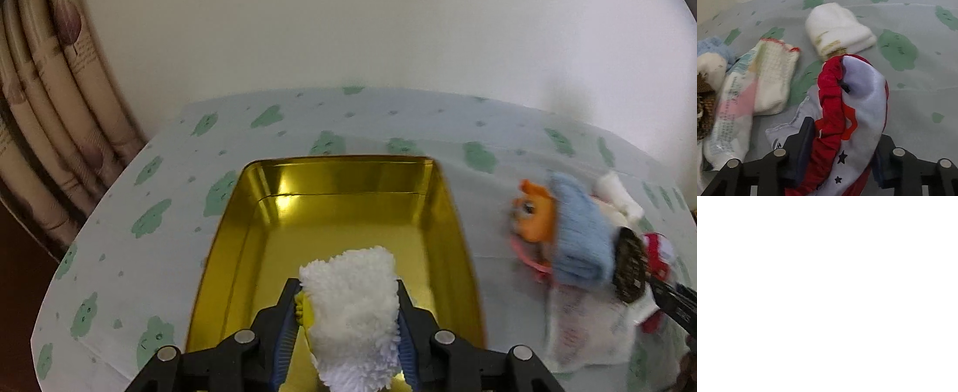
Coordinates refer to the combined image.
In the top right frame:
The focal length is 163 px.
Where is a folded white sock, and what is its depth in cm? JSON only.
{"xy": [838, 28], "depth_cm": 16.8}
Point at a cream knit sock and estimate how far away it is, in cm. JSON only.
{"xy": [773, 75], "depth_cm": 14.9}
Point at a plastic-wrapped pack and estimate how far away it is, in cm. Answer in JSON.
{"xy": [731, 112], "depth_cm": 10.3}
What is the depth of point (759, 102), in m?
0.13
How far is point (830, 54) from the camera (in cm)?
15.9
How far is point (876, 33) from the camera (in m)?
0.19
